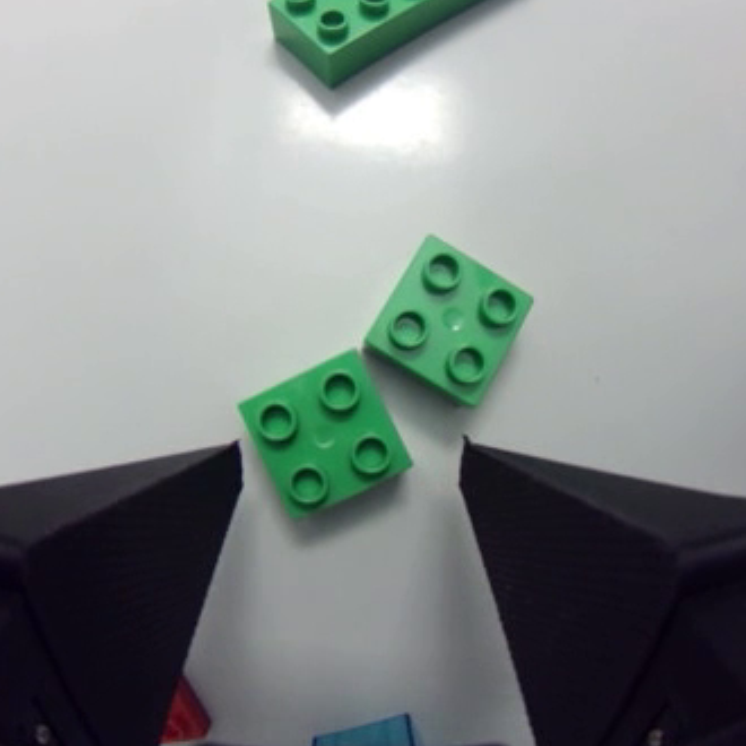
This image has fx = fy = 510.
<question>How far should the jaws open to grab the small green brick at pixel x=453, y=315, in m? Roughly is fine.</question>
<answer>About 0.03 m.</answer>
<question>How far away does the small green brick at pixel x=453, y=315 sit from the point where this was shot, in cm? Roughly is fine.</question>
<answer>About 12 cm.</answer>
